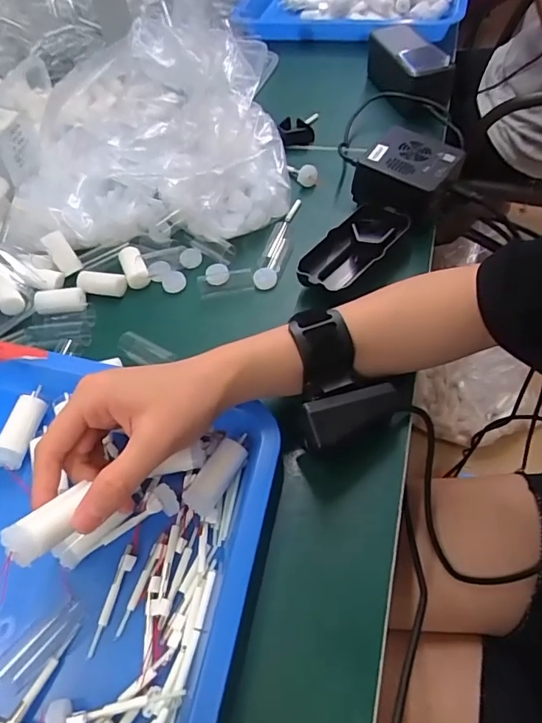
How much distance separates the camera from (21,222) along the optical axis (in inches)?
18.18

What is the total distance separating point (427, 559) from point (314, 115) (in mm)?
498

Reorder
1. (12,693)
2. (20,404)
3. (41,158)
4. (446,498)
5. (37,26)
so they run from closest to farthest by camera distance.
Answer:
(12,693) → (20,404) → (446,498) → (41,158) → (37,26)

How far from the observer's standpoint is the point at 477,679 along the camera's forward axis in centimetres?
39.2

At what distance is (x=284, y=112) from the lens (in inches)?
22.11

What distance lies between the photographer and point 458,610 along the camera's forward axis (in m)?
0.402

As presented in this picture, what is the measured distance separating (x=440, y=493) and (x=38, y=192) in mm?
486

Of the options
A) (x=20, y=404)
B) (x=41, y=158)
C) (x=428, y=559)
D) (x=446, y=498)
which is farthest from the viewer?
(x=41, y=158)

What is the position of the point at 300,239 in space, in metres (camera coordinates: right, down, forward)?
(0.029, -0.119, 0.467)

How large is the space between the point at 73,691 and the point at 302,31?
816mm

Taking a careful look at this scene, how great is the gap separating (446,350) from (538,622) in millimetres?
258

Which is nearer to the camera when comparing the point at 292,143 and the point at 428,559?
the point at 428,559

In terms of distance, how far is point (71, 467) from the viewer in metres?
0.275

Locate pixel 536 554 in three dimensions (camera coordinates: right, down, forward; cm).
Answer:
(22.3, 16.2, 40.2)

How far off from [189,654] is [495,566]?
27.0 cm

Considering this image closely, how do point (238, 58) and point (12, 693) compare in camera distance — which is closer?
point (12, 693)

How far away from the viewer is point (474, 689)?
388 mm

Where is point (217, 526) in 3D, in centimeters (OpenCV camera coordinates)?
(-3.4, 10.6, 30.8)

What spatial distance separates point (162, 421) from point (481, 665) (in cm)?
34.9

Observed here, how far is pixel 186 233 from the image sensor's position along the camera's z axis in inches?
18.46

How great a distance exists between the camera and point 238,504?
0.312 m

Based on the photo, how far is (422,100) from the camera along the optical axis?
538mm

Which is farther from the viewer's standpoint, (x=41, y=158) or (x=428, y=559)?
(x=41, y=158)
